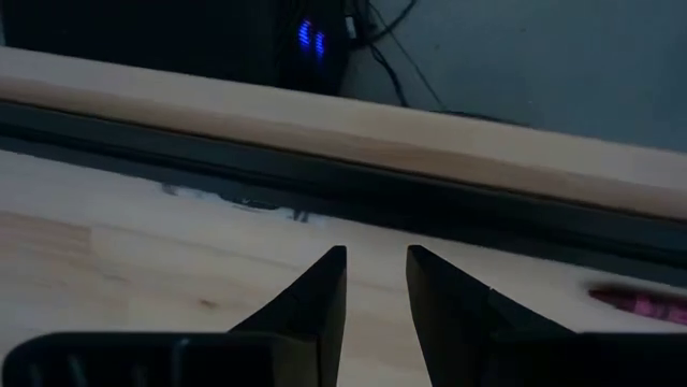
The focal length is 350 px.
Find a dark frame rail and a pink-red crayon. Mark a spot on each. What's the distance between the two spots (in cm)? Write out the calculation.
Dark frame rail: pixel (323, 177), depth ≈ 13.4 cm
Pink-red crayon: pixel (644, 304), depth ≈ 13.2 cm
Difference across the image ≈ 13.2 cm
Depth difference = 13.4 - 13.2 = 0.2 cm
Total distance = √(difference across the image² + depth difference²) = √(13.2² + 0.2²) = 13.2 cm
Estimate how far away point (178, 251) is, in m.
0.176
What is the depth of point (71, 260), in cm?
19.3
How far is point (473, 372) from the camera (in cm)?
6.2
